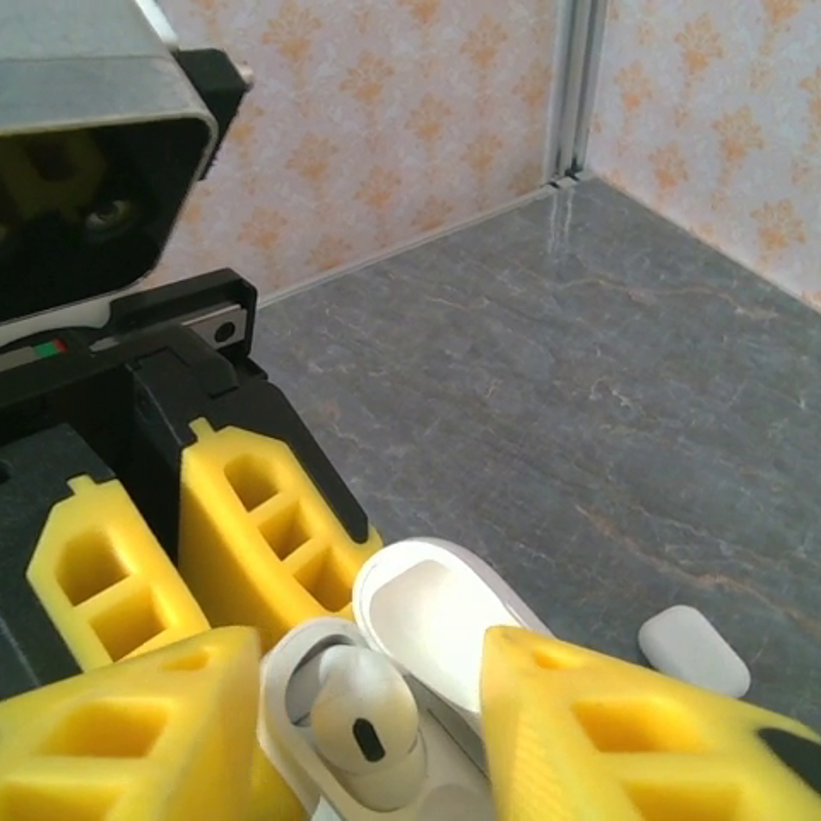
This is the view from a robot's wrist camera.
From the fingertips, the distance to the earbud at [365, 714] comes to 0.3 inches.
